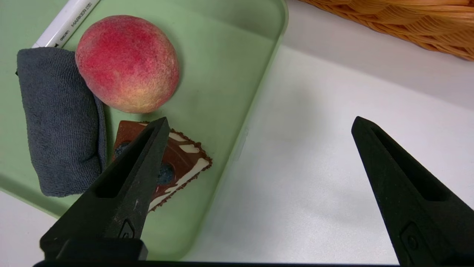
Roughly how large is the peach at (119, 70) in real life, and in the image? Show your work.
Physical size ≈ 6.9 cm
Edge pixels: (92, 92), (165, 35)
Size in pixels = √((165 − 92)² + (92 − 35)²) = 93 px
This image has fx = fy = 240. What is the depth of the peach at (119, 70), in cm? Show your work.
Distance from the camera = focal length × physical size ÷ size in pixels = 240 × 6.9 ÷ 93 = 17.8 cm
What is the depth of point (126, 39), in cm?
16.3
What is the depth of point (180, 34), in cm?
23.0
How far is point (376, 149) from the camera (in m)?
0.093
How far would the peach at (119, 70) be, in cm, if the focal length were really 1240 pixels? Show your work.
Distance from the camera = focal length × physical size ÷ size in pixels = 1240 × 6.9 ÷ 93 = 92.0 cm
